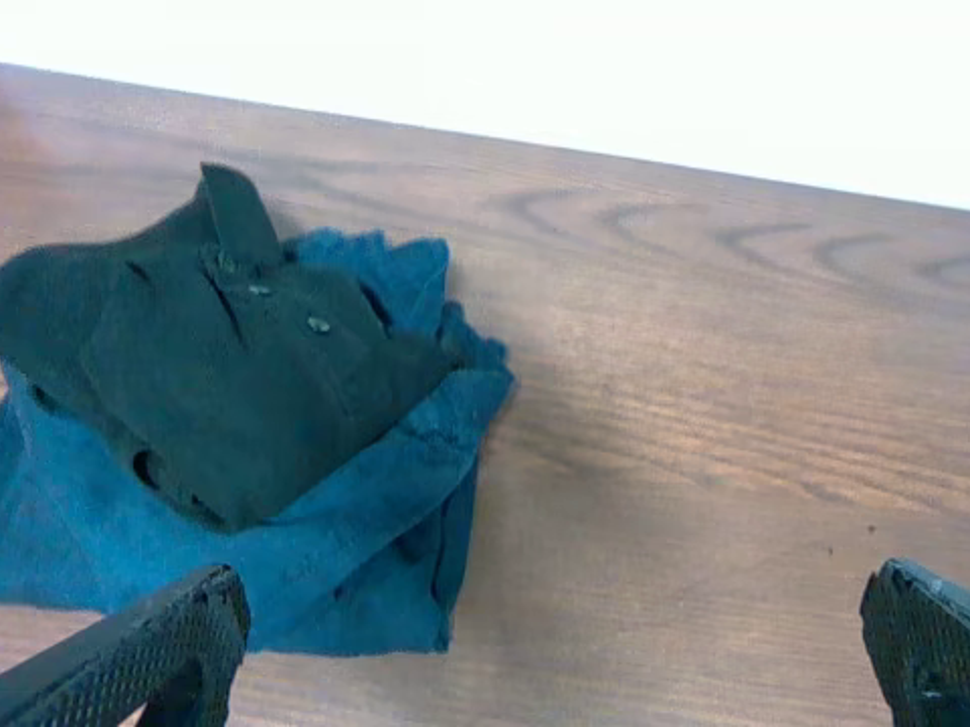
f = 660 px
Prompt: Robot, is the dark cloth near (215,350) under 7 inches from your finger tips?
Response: No

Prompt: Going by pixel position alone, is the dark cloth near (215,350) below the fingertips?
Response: No

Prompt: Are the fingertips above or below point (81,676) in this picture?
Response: Above

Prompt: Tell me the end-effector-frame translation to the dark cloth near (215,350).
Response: Left by 6.5 inches, down by 2.3 inches and forward by 8.4 inches

